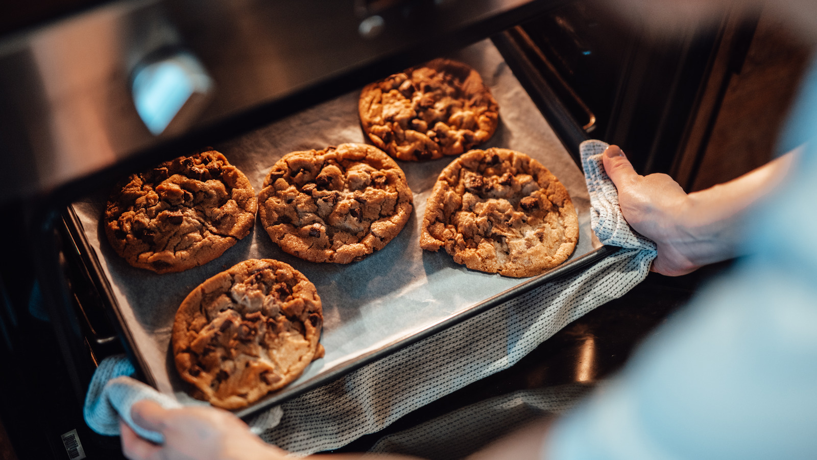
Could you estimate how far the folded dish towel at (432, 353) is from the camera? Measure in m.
approx. 0.488m
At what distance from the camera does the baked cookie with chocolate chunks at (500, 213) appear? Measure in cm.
approx. 53.2cm
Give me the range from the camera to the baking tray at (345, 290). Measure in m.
approx. 0.497m
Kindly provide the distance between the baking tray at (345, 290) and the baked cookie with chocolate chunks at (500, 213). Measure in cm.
approx. 13.0cm
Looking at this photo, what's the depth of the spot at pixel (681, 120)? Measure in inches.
approx. 22.6in
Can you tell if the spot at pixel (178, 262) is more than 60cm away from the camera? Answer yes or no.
no
